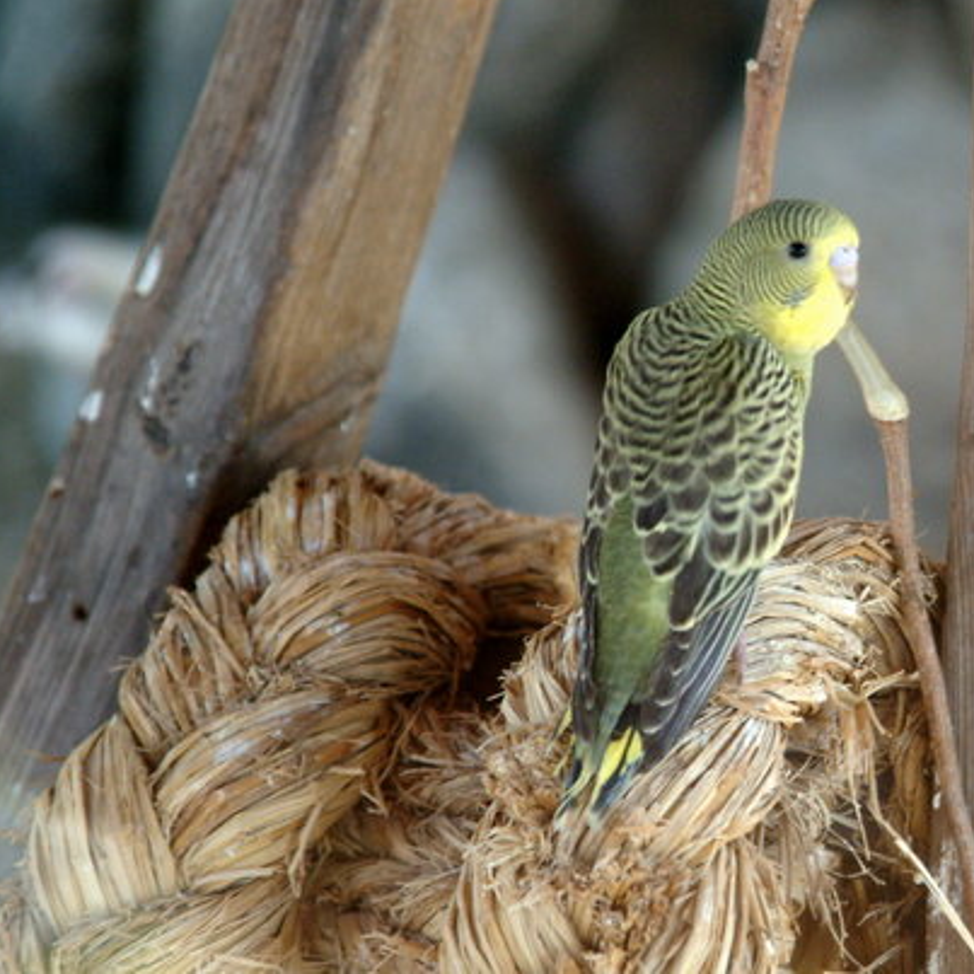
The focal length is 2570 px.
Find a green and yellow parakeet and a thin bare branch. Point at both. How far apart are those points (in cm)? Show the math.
Green and yellow parakeet: pixel (694, 482), depth ≈ 64.1 cm
Thin bare branch: pixel (922, 622), depth ≈ 64.2 cm
Offset in the image plane ≈ 6.7 cm
Depth offset = 64.2 - 64.1 = 0.1 cm
Distance = sqrt(offset in the image plane^2 + depth offset^2) = sqrt(6.7^2 + 0.1^2) = 6.7 cm
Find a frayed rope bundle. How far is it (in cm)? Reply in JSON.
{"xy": [455, 793], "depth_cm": 68.9}
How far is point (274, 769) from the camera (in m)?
0.666
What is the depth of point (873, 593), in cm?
64.5
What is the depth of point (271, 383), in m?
0.755
